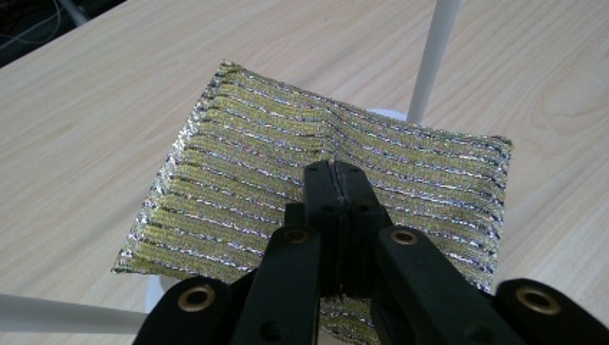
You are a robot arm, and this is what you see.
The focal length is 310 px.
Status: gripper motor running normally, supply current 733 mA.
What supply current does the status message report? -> The status message reports a supply current of 733 mA.
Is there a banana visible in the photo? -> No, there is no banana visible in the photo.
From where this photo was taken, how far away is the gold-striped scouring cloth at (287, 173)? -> 13.1 centimeters
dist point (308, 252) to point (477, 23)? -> 24.7 centimeters
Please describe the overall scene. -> A gold and silver striped textile pad lies above a light wood-grain surface, with white rod-like parts visible near it. Black gripper fingers with brass-coloured fittings extend over the pad from the bottom of the view.
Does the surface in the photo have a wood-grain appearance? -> Yes, the surface has a light wood-grain appearance.
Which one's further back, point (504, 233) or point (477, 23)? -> Point (477, 23)
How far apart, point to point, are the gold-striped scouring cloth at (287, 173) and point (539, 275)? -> 13.4 centimeters
